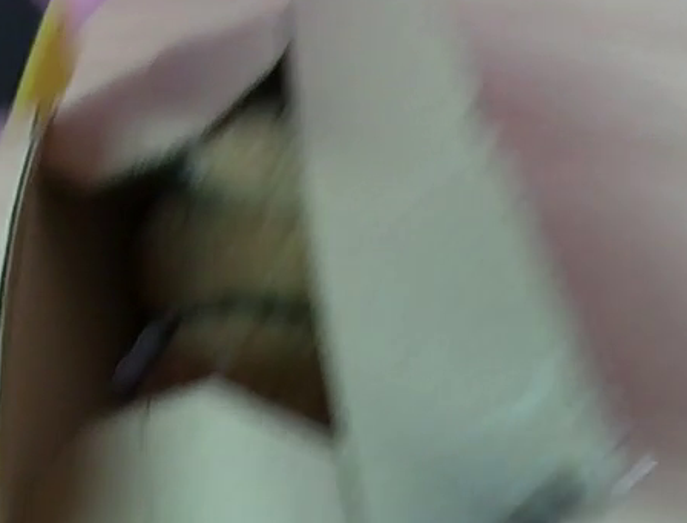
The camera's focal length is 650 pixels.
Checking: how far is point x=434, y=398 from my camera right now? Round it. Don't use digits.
fifteen centimetres
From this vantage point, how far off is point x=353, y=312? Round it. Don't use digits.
eighteen centimetres
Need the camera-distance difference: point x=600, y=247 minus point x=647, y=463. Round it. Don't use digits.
six centimetres
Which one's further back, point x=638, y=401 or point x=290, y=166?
point x=638, y=401
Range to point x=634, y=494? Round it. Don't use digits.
twenty-seven centimetres
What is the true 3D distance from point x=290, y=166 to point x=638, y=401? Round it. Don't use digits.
twenty centimetres
